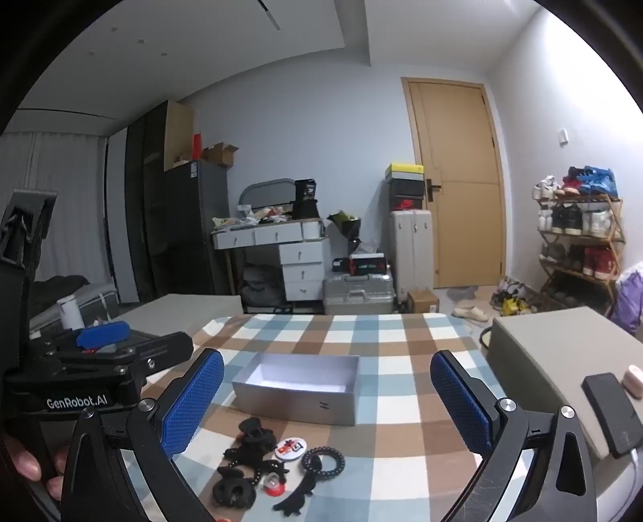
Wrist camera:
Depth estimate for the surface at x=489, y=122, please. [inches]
67.6 inches
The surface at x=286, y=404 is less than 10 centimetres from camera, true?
No
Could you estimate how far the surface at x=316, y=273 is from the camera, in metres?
1.913 metres
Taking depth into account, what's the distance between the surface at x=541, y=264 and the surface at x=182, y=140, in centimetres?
346.1 centimetres
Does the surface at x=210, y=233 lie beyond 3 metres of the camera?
No
